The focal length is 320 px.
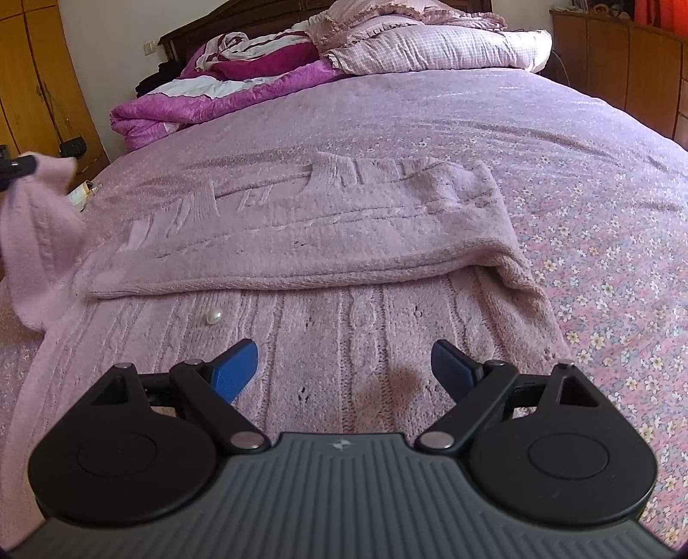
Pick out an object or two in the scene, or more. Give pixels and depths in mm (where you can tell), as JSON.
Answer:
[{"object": "cabinet", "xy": [623, 59]}, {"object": "small pearl button", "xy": [213, 317], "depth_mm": 210}, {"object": "pink flowered sheet", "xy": [602, 267], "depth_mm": 189}, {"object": "pale pink knitted sweater", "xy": [326, 240], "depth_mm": 245}]

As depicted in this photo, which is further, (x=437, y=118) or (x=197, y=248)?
(x=437, y=118)

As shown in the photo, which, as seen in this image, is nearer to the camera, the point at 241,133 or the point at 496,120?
the point at 496,120

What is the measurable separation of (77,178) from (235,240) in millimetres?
2458

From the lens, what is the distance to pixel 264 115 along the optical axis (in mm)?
760

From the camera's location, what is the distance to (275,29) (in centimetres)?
147.9

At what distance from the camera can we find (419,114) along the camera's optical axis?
0.522 m

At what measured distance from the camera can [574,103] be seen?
1.775ft

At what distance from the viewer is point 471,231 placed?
215 mm

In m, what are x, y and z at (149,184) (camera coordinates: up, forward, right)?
(0.172, 0.542, -0.384)

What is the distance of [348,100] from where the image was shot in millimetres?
699

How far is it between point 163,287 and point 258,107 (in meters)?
0.834

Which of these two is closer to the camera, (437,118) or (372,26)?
(437,118)

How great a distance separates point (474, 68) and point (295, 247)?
1149mm

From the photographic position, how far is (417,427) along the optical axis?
14.0 centimetres

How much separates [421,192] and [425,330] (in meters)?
0.147

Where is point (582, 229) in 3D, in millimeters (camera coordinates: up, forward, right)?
(36, 223, 210)

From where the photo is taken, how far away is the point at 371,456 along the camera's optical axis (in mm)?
53
